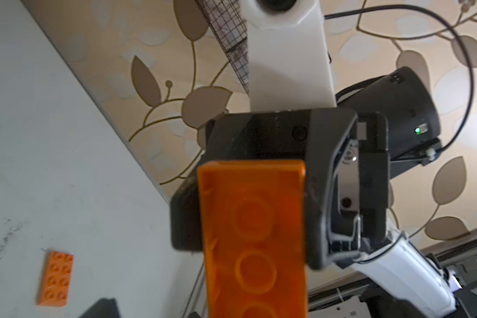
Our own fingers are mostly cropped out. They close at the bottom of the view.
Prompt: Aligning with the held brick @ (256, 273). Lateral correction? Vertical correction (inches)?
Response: 0.0 inches to the right, then 0.4 inches up.

